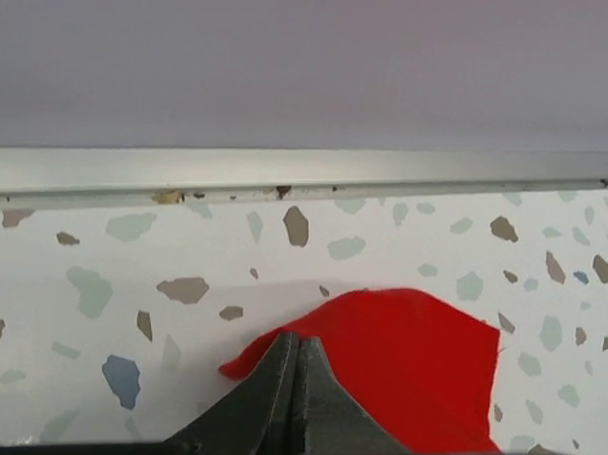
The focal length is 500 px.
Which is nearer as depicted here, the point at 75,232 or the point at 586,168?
the point at 75,232

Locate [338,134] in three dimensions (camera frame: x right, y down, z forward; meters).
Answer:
(0.019, -0.050, 0.274)

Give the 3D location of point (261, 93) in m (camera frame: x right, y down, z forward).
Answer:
(-0.018, -0.059, 0.227)

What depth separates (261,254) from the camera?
0.765 ft

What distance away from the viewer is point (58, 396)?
18.7cm

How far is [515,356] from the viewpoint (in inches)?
10.26

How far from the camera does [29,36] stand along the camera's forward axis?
17.4 centimetres

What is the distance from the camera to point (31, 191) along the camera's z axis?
22.3 centimetres

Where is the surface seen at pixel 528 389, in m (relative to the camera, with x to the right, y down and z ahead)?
(0.120, 0.086, 0.256)

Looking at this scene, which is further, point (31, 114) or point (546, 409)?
point (546, 409)

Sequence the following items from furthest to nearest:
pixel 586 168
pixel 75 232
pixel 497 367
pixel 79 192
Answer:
pixel 586 168 > pixel 497 367 > pixel 79 192 > pixel 75 232

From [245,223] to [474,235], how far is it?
0.13 metres

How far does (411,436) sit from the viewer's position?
215 millimetres

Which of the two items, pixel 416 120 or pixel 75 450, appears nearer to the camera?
pixel 75 450

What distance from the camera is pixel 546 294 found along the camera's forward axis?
0.927 ft

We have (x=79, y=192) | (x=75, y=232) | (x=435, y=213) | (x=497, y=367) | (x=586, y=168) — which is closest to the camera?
(x=75, y=232)

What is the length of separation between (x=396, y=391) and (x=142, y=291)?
119 millimetres

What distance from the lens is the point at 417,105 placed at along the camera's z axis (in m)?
0.26

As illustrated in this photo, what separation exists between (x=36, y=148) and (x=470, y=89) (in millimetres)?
207

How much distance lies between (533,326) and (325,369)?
20.4 cm

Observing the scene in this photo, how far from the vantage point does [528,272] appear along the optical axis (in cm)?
28.4

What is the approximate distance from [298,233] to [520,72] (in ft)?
0.44

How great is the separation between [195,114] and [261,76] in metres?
0.04
